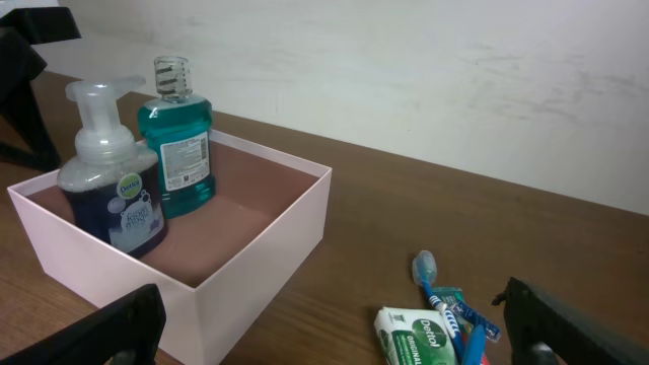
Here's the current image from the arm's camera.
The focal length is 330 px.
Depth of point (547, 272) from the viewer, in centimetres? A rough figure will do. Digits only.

37

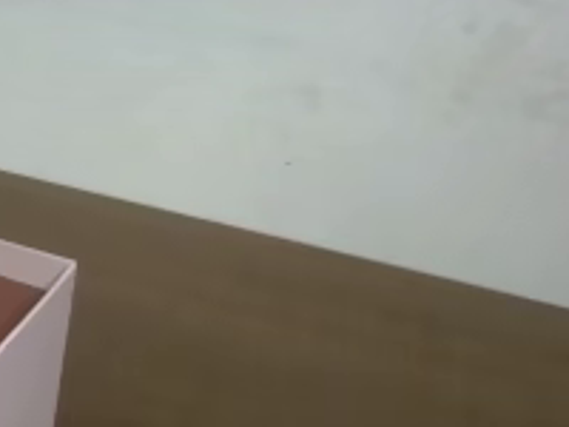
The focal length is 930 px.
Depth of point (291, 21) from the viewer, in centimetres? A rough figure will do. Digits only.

59

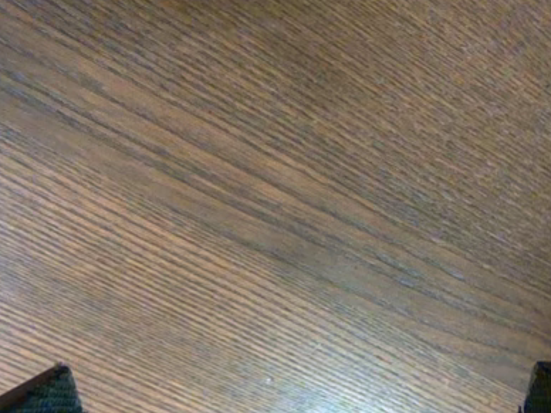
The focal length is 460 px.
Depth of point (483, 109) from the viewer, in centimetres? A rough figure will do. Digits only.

15

